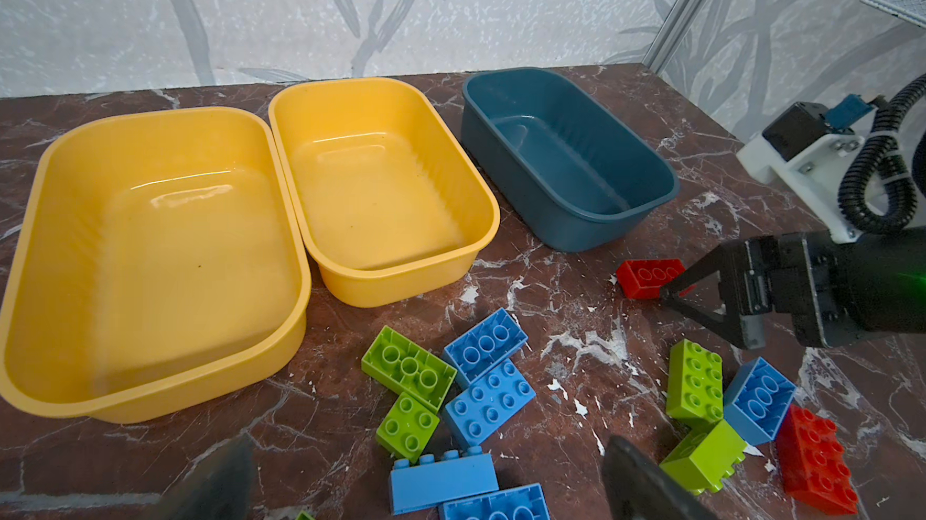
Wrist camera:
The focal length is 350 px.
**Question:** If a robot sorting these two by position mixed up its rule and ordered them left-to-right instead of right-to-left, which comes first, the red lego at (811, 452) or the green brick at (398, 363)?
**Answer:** the green brick

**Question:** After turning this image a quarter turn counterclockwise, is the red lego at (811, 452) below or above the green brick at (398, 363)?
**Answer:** above

